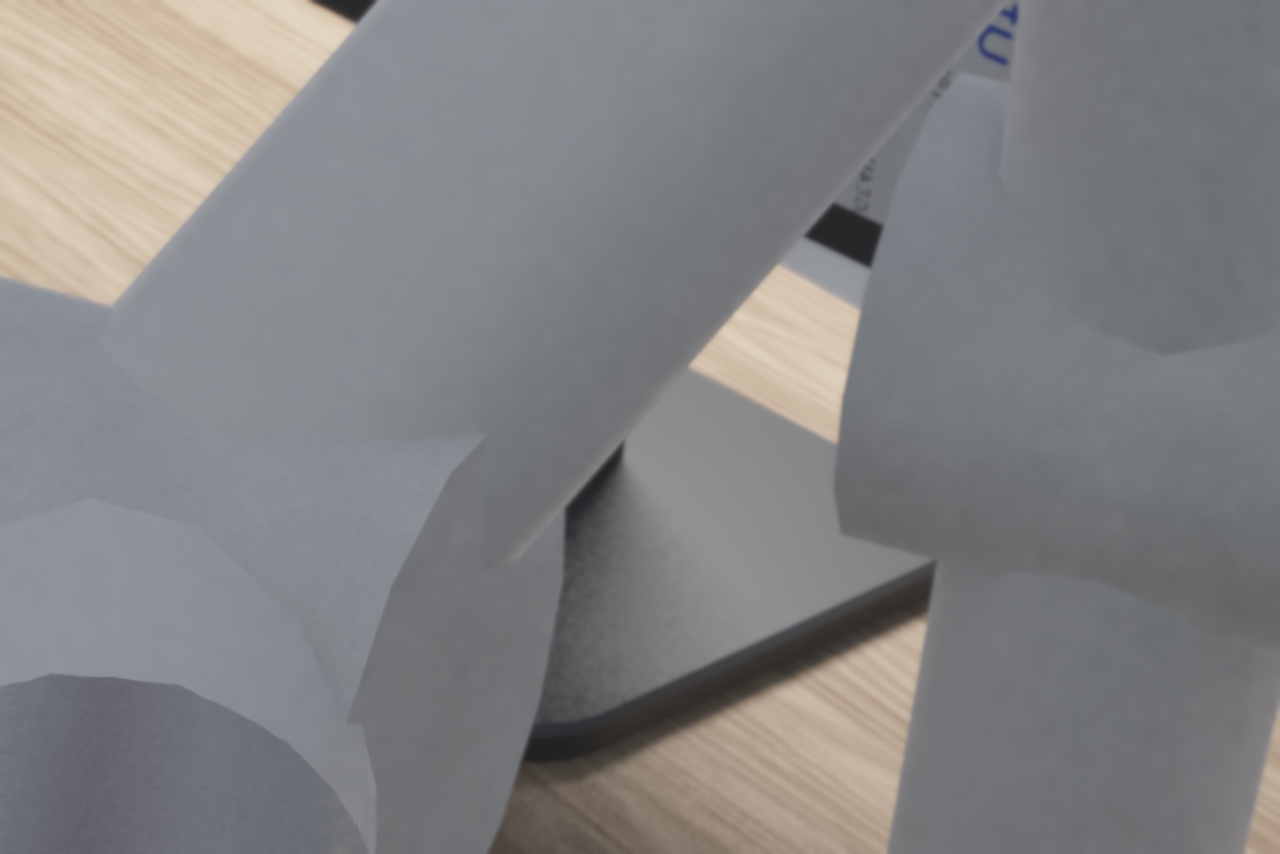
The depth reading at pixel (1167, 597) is 20.6 in.
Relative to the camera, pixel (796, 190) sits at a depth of 16.5 in.
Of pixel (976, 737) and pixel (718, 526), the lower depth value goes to pixel (976, 737).
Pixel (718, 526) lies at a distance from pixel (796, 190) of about 15.7 in.
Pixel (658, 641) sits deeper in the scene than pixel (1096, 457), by 10.0 in.
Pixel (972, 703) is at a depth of 21.7 in.
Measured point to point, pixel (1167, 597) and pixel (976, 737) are 1.8 in apart.
